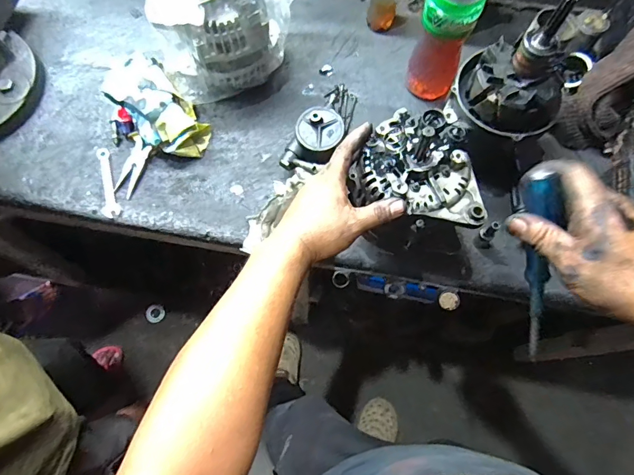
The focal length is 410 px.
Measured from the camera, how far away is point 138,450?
29.9 cm

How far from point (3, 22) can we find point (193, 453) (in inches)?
31.82

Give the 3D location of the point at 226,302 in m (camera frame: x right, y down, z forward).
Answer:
(-0.089, 0.064, 0.400)

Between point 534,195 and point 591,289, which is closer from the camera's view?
point 591,289

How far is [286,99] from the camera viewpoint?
0.726 metres

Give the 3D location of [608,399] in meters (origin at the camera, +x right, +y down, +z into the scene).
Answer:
(0.961, 0.535, 1.342)

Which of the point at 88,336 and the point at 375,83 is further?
the point at 88,336

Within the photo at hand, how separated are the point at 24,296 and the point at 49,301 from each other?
14.4cm

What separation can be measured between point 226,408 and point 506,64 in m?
0.498

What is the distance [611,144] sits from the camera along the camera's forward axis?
67.1 centimetres

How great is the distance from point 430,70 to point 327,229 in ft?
1.376

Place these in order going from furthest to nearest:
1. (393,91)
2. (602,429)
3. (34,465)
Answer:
(602,429) → (393,91) → (34,465)

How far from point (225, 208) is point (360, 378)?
3.029 feet

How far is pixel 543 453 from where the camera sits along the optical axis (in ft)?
4.152

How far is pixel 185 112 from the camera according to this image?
0.651 meters

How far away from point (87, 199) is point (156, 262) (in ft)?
2.609

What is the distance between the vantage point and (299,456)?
2.013ft

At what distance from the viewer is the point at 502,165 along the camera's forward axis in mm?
653

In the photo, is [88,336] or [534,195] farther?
[88,336]

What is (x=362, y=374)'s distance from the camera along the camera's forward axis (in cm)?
137.1

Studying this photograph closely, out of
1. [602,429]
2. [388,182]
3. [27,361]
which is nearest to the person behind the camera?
[388,182]

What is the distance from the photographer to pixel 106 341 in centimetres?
143.6

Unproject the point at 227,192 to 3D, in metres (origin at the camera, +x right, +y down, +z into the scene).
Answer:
(-0.149, -0.075, 0.680)
